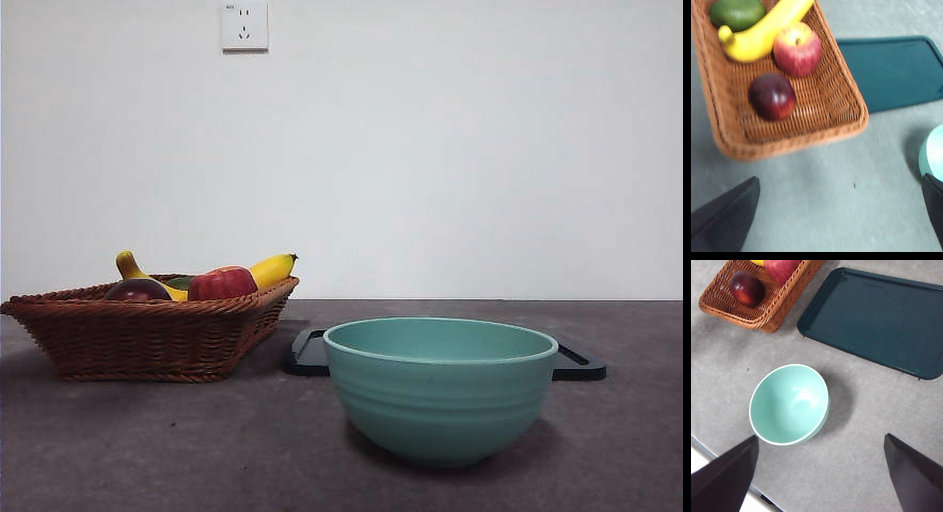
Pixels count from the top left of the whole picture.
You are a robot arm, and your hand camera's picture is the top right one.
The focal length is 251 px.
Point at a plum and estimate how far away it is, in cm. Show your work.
Position in the image: (773, 94)
Opposite edges: (760, 75), (783, 118)
Span in the image = sqrt((783 - 760)^2 + (118 - 75)^2) = 49 px
Real span ≈ 6.2 cm
Depth = focal length * real span / span in the image = 251 * 6.2 / 49 = 31.8 cm
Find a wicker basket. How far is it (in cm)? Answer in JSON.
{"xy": [844, 119], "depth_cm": 36.8}
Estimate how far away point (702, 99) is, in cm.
35.3
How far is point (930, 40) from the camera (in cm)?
58.1
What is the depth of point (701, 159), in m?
0.316
